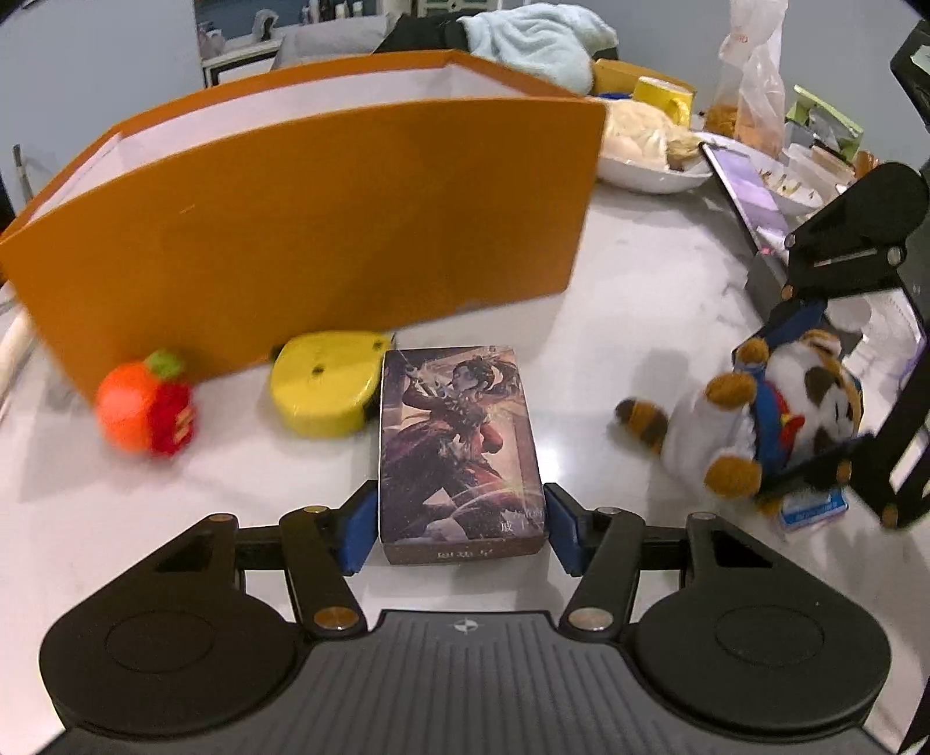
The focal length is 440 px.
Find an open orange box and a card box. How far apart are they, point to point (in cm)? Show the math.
Open orange box: pixel (303, 233), depth: about 15.2 cm
Card box: pixel (460, 448), depth: about 13.8 cm
Difference in the image plane: about 10.0 cm
Depth difference = 15.2 - 13.8 = 1.4 cm
Distance = sqrt(difference in the image plane^2 + depth difference^2) = sqrt(10.0^2 + 1.4^2) = 10.1 cm
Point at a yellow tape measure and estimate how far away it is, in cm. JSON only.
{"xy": [326, 384], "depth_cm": 16.5}
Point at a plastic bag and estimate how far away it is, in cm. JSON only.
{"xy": [750, 82], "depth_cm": 34.7}
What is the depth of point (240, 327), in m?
0.171
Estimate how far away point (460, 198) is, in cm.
16.7
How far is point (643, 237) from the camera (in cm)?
28.9
